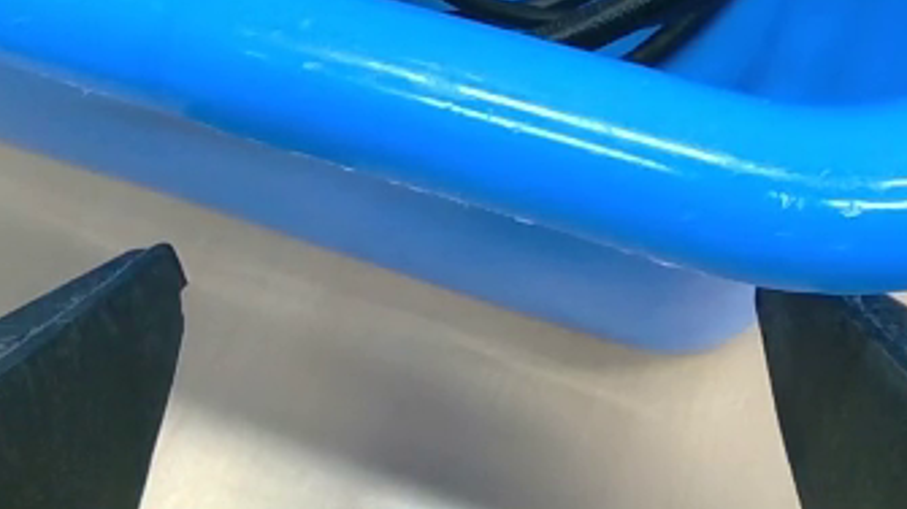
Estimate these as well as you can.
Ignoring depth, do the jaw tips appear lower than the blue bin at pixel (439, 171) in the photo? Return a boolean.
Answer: True
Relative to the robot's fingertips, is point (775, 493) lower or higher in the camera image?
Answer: Lower
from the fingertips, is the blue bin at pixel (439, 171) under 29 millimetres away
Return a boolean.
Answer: False
